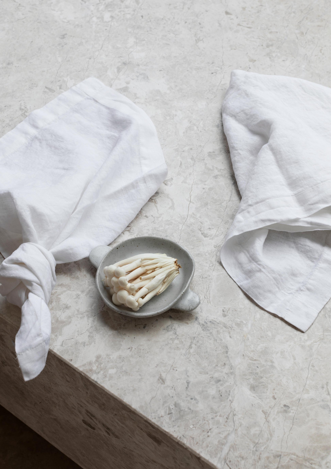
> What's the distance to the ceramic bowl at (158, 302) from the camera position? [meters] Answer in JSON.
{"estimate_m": 0.707}
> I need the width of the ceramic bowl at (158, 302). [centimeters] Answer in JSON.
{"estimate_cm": 10.6}
